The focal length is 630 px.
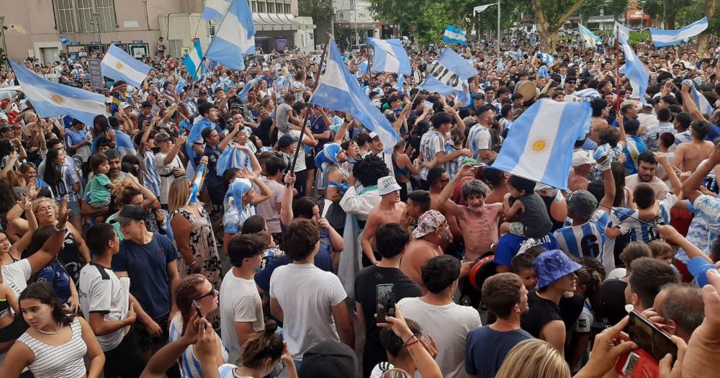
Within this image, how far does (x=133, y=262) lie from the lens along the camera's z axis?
4871mm

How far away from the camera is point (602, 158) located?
6684mm

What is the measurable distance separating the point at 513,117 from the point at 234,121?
4.49 m

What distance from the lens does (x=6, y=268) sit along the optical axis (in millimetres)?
4598

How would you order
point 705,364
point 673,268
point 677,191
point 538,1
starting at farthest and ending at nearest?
point 538,1 → point 677,191 → point 673,268 → point 705,364

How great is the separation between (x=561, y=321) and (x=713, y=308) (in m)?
1.85

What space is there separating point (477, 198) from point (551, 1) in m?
28.8

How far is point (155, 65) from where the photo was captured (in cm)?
3578

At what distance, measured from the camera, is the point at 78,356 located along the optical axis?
3.92 metres

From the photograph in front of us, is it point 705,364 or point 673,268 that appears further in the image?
point 673,268

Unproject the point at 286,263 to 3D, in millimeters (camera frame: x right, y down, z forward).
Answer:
(-566, 569, 4836)

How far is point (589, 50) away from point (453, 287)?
96.5ft

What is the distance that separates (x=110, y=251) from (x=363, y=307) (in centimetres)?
191

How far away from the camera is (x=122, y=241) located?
4988 millimetres

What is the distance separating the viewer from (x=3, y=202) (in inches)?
248

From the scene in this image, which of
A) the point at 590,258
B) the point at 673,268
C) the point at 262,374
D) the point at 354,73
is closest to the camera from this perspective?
the point at 262,374

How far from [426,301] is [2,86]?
23714 millimetres

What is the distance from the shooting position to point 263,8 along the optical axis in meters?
61.8

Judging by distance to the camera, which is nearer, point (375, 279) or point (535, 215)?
point (375, 279)

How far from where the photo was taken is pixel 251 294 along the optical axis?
14.4 ft

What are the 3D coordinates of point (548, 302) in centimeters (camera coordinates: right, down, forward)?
(118, 71, 394)

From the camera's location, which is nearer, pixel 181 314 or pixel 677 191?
pixel 181 314

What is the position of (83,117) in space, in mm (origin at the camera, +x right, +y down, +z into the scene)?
(-3565, -930, 8141)
